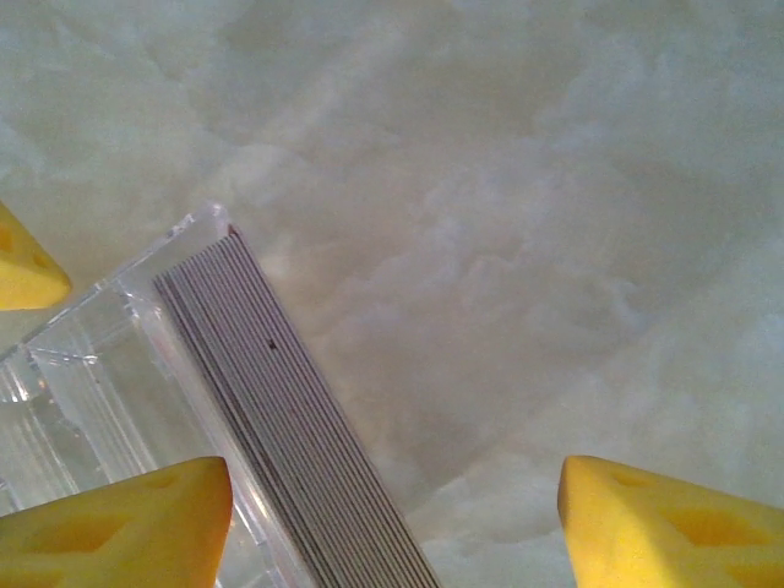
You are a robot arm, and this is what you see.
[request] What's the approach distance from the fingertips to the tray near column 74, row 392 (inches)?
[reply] Approximately 3 inches.
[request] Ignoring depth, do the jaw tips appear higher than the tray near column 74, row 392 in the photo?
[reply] No.
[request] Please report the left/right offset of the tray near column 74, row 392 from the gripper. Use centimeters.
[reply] Should be 12 centimeters to the left.
